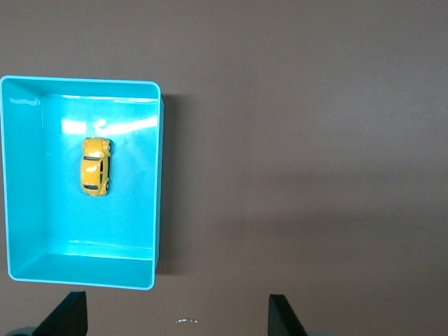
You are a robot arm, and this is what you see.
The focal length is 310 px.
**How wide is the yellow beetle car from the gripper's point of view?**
approximately 4.8 cm

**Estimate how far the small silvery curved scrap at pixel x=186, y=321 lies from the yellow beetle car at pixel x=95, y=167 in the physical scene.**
approximately 34.6 cm

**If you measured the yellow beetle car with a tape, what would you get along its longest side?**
approximately 10.2 cm

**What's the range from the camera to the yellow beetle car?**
approximately 52.7 cm

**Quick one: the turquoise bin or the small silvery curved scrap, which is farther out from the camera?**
the small silvery curved scrap

